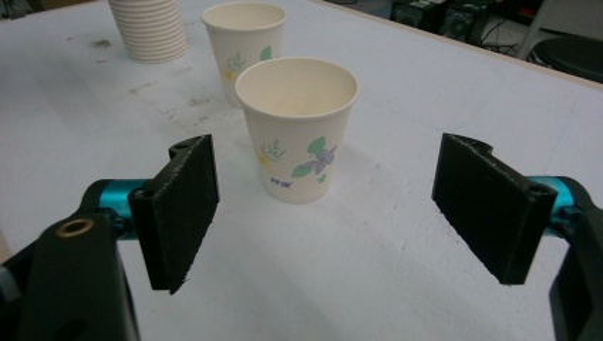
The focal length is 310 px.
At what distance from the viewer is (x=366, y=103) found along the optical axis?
315 millimetres

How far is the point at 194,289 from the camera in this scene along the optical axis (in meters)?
0.17

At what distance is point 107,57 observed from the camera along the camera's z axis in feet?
1.23

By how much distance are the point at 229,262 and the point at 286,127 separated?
8.9 cm

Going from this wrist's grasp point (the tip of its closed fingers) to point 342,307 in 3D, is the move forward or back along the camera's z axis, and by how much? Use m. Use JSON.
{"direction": "forward", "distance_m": 0.057}

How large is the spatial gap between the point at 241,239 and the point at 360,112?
0.567 feet

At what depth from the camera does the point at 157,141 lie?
0.27 metres

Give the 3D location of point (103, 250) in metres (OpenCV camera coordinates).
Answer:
(-0.039, 0.016, 0.060)

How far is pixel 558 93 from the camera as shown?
33.7 cm

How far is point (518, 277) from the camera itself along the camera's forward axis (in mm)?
78

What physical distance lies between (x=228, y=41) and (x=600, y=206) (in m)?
0.31

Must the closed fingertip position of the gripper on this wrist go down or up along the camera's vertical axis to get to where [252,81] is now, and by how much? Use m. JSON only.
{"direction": "up", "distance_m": 0.063}

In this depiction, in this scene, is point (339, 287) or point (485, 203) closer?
point (485, 203)

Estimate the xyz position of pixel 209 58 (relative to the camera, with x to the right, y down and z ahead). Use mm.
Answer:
(-113, -137, 380)

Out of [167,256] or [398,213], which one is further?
[398,213]

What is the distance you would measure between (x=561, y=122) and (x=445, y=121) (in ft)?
0.38

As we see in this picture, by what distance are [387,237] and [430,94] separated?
0.646ft

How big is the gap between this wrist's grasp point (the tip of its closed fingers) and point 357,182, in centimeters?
12.8

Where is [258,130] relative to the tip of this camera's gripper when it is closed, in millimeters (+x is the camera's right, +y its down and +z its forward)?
(-34, -30, 66)

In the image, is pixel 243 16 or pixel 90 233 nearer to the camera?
pixel 90 233

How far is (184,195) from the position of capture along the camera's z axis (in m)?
0.09

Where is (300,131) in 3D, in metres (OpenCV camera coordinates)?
(0.000, -0.021, 0.168)

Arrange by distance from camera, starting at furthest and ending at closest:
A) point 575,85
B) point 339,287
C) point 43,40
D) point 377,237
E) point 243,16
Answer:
1. point 43,40
2. point 575,85
3. point 243,16
4. point 377,237
5. point 339,287

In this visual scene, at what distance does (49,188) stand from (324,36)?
365 mm

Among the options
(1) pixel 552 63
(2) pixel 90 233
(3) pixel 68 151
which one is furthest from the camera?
(1) pixel 552 63

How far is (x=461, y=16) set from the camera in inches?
58.48

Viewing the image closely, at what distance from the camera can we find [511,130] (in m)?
0.29
